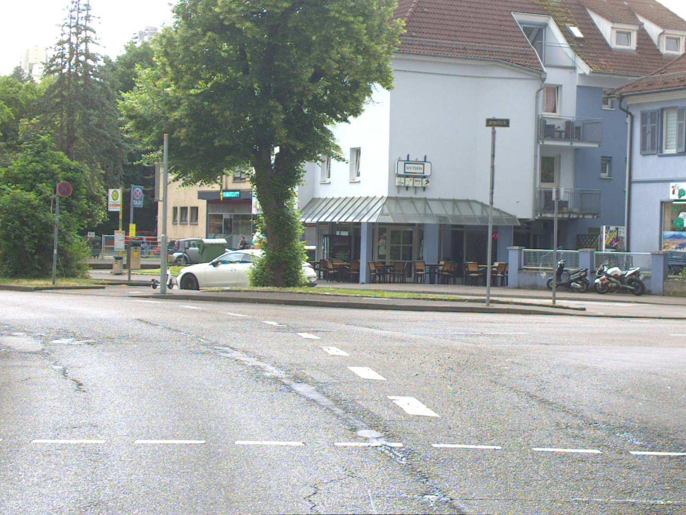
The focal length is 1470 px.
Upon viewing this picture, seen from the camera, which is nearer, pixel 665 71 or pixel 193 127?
pixel 193 127

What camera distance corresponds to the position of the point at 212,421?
38.6 ft

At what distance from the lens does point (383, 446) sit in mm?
10589

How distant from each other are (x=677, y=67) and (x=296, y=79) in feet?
96.0

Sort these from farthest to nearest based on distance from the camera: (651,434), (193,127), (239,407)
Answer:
(193,127)
(239,407)
(651,434)

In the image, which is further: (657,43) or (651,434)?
(657,43)

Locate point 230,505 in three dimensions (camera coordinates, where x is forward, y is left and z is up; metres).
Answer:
(8.13, 0.62, -1.36)

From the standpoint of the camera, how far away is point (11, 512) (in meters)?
7.94

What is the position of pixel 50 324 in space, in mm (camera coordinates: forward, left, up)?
(23542, 4670, -1062)

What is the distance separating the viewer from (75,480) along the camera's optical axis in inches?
349

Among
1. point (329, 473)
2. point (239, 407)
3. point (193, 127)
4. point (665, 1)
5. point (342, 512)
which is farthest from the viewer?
point (665, 1)

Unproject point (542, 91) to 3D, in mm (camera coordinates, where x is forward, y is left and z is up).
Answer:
(58103, -7912, 6543)

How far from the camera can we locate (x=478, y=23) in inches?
2333

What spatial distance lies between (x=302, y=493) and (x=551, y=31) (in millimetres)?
56126

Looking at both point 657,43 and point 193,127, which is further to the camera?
point 657,43

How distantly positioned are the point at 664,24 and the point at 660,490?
187ft

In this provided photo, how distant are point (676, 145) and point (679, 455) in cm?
4376

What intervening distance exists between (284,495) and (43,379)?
23.4ft

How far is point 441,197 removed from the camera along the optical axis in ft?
188

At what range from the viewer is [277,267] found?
1536 inches

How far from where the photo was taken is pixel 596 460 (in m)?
10.2

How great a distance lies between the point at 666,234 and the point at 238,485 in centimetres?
4625

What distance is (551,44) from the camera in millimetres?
59530
